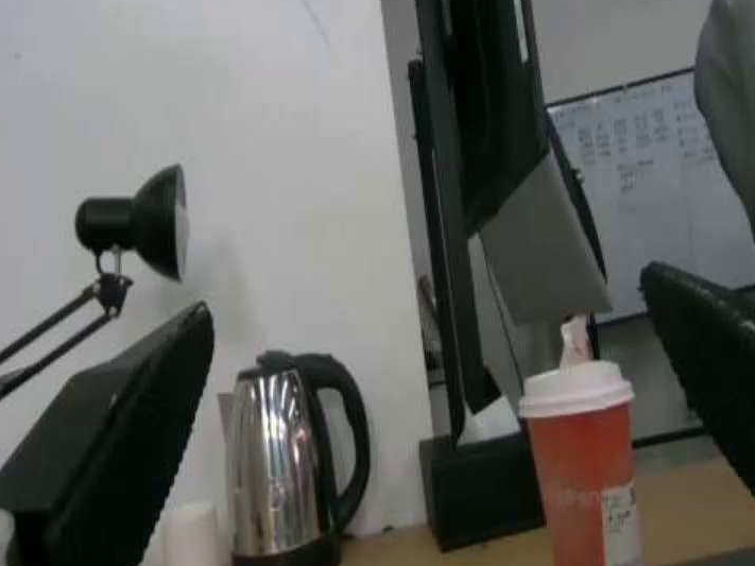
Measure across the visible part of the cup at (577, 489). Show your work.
Real size ≈ 6.7 cm
Edge pixels: (540, 492), (633, 486)
Size in pixels = √((633 - 540)² + (492 - 486)²) = 93 px
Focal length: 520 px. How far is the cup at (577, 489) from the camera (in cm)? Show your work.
Distance = focal length × real size / size in pixels = 520 × 6.7 / 93 = 37.5 cm
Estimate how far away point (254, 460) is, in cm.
70.7
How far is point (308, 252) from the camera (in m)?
0.869
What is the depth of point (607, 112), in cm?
297.2
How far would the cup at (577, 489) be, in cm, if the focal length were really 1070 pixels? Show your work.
Distance = focal length × real size / size in pixels = 1070 × 6.7 / 93 = 77.1 cm
